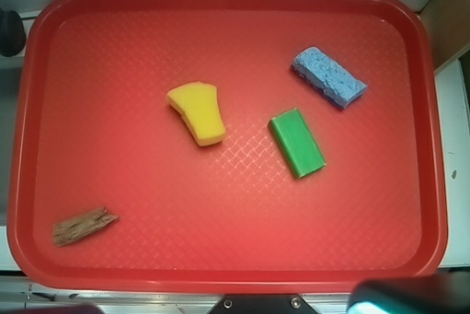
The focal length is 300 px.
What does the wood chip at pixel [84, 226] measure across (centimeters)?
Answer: 2.2
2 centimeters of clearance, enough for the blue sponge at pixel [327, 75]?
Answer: No.
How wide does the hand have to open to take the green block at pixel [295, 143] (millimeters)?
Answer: 34
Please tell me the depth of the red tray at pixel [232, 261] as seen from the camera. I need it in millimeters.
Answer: 293
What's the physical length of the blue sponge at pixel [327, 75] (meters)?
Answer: 0.072
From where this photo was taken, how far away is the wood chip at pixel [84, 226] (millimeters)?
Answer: 276
